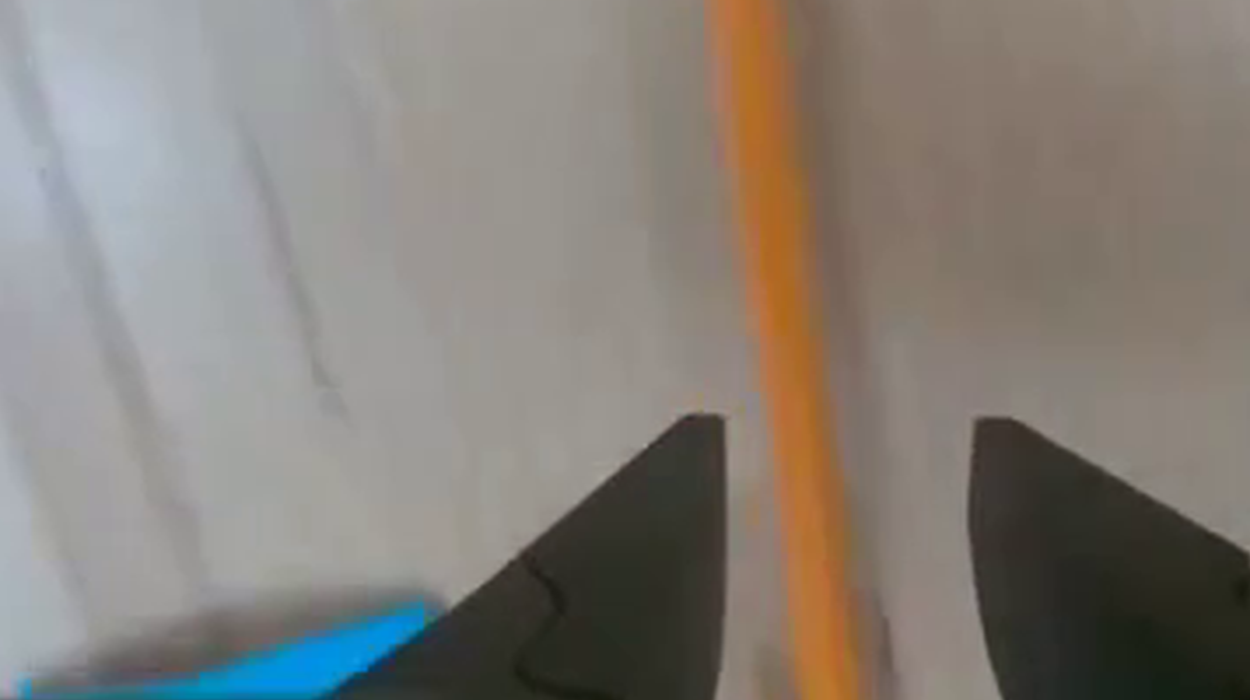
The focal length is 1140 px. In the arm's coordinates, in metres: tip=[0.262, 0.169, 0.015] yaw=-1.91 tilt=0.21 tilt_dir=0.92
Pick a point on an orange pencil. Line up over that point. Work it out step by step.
Orange pencil: at (768, 222)
Spot straight below the gripper: (894, 390)
Offset right in the image ≈ -0.014 m
Offset up in the image ≈ 0.019 m
Image right, in the arm's axes = (cos(yaw), sin(yaw)) = (cos(-1.91), sin(-1.91)) = (-0.333, -0.943)
Image up, in the arm's axes = (-sin(yaw), cos(yaw)) = (0.943, -0.333)
Move = offset right × image right + offset up × image up = -0.014 × (-0.333, -0.943) + 0.019 × (0.943, -0.333) = (0.023, 0.007) m
New position = tip + move = (0.262, 0.169) + (0.023, 0.007) = (0.285, 0.176) m
Distance to move = √(0.023² + 0.007²) = 0.024 m
Lined up to begin with (within 0.02 m)? 0.024 ≥ 0.02, so no
